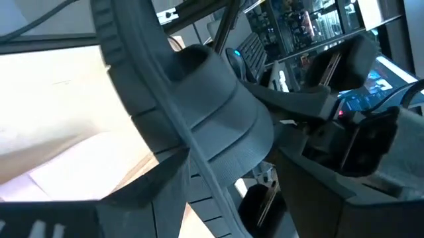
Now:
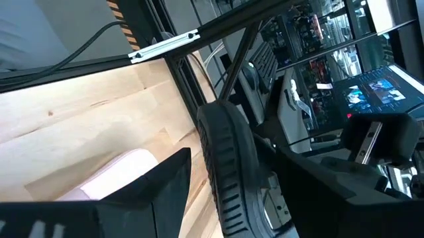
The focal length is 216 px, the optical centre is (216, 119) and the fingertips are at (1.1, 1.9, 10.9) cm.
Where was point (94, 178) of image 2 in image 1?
[48, 163]
